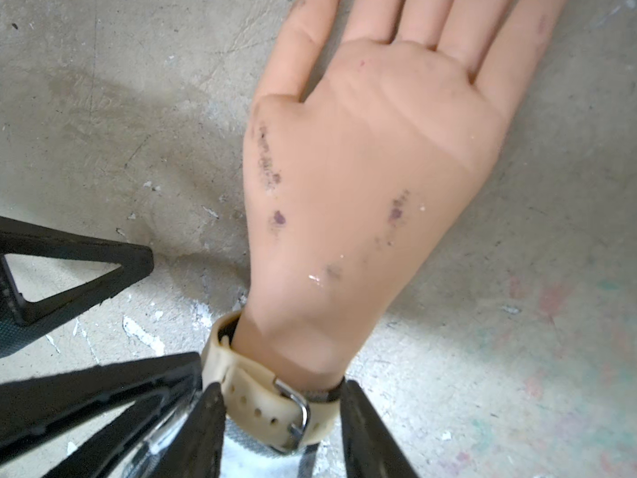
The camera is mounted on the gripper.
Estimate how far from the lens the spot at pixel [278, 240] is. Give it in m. 0.102 m
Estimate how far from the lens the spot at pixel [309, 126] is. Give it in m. 0.105 m
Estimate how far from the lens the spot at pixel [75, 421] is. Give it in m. 0.074 m
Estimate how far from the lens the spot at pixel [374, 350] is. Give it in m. 0.148 m
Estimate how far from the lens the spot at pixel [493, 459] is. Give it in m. 0.145 m
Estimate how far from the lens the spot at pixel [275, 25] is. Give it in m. 0.138 m
